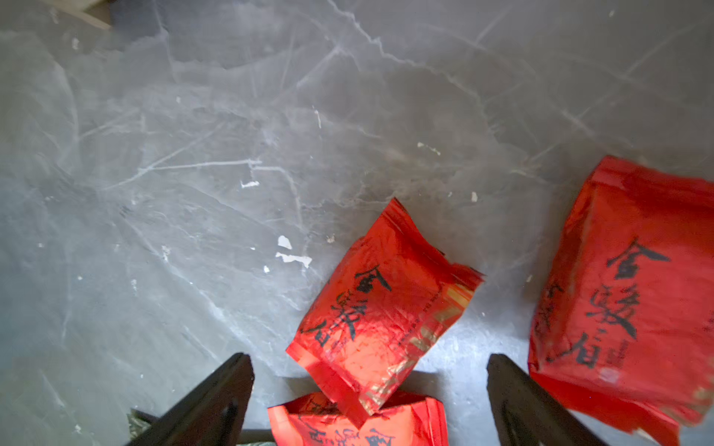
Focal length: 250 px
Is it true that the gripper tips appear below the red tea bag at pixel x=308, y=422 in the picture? no
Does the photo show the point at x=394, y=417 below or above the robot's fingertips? below
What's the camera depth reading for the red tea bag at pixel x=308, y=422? approximately 5.6 inches
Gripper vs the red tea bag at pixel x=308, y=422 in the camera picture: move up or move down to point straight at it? down
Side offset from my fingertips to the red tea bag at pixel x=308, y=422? left 1.3 inches
